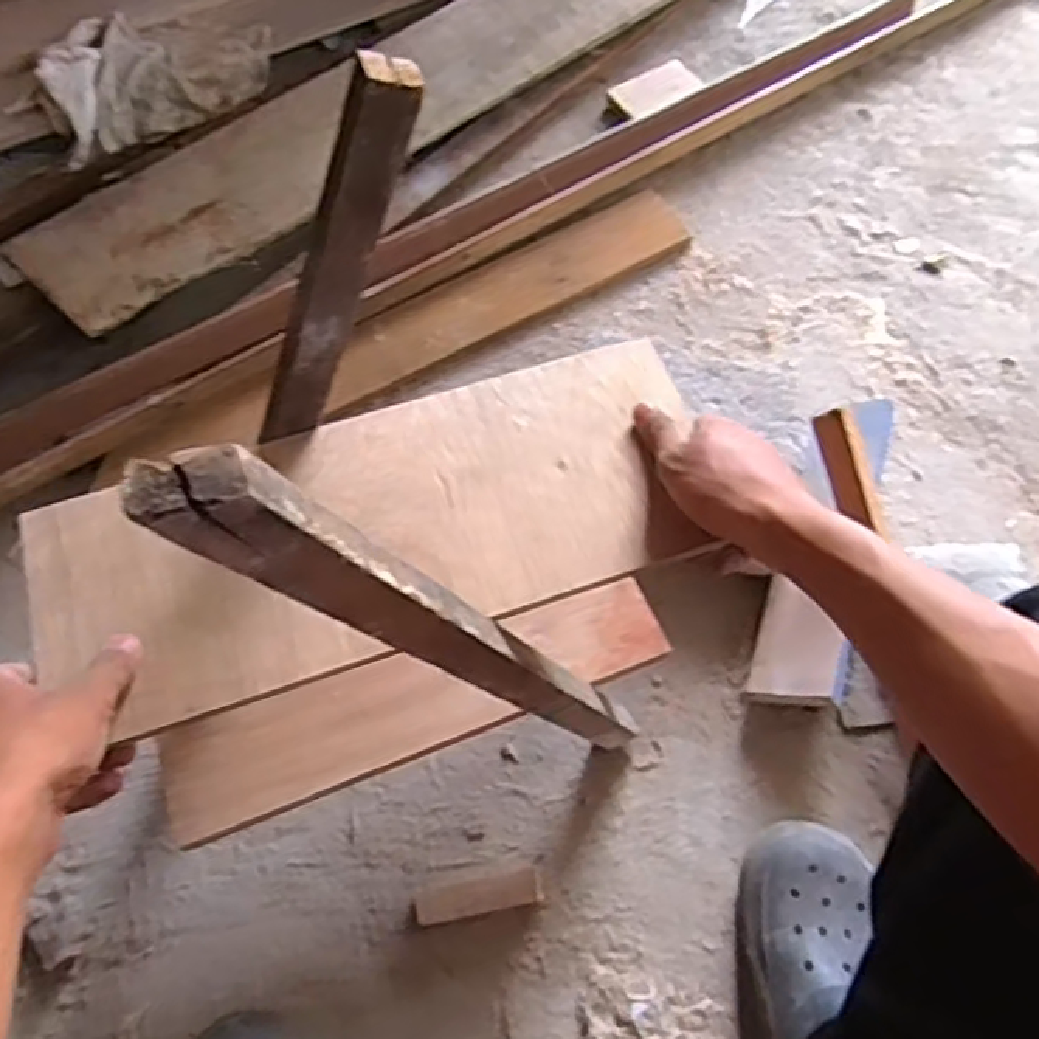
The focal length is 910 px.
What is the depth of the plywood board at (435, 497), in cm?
52.6
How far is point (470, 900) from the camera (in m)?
0.723
